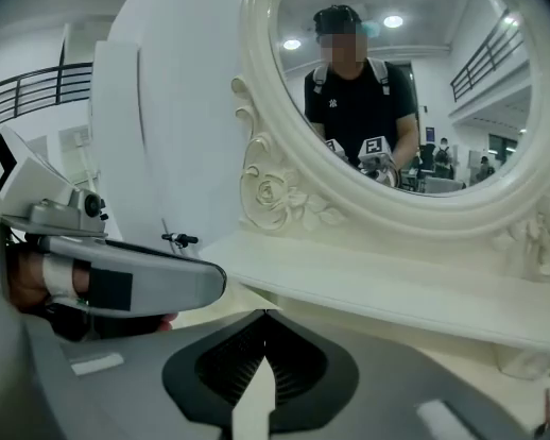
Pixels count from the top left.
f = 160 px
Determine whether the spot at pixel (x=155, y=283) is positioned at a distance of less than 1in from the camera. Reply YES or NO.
NO
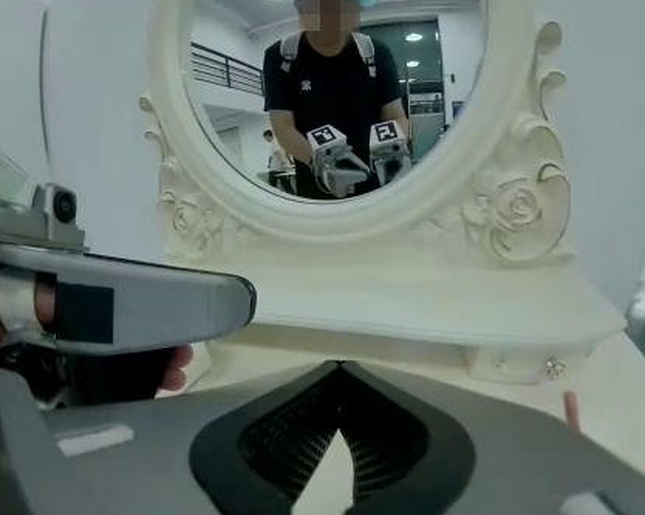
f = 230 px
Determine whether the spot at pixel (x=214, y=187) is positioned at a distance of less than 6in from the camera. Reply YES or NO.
NO
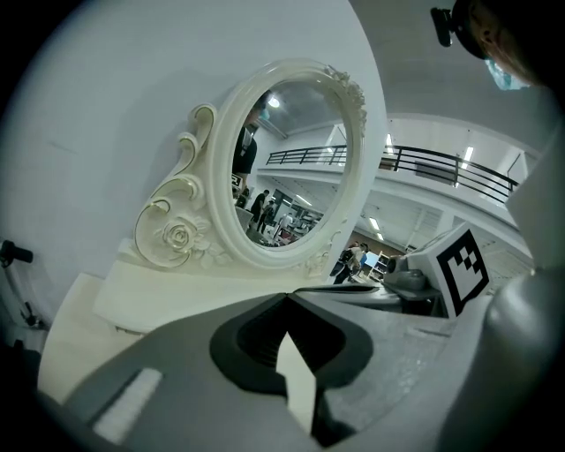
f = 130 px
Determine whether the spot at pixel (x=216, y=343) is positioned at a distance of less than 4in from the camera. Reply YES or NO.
YES
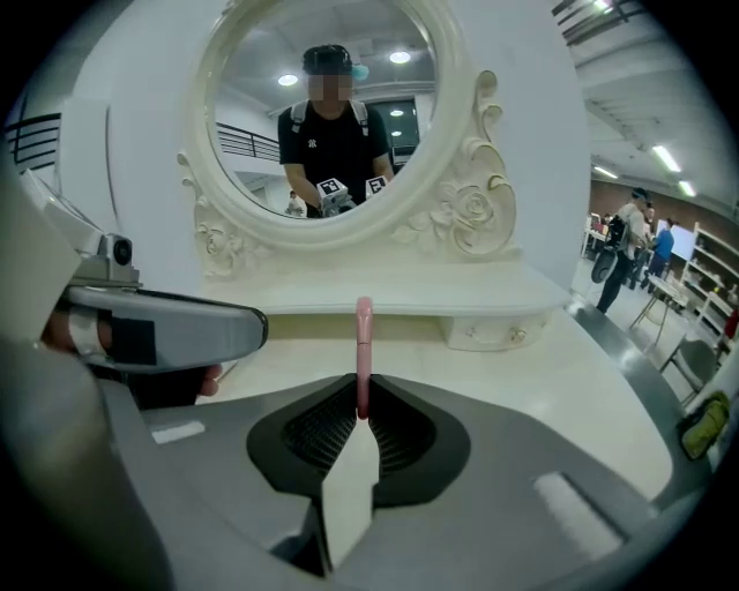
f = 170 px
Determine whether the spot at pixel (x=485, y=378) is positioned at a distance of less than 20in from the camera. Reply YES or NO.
YES
